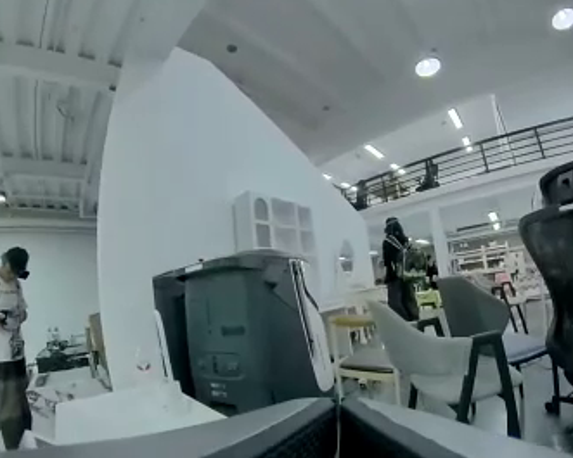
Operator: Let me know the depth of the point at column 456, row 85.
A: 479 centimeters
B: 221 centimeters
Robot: A
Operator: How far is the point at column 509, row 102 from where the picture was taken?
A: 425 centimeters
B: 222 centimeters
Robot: A
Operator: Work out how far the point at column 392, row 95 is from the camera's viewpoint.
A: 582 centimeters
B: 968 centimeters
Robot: A
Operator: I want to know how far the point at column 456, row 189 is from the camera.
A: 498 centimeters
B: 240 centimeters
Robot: A
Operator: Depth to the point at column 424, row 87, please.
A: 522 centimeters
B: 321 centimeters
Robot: A
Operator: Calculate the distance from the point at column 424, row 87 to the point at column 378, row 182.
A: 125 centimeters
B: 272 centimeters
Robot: B
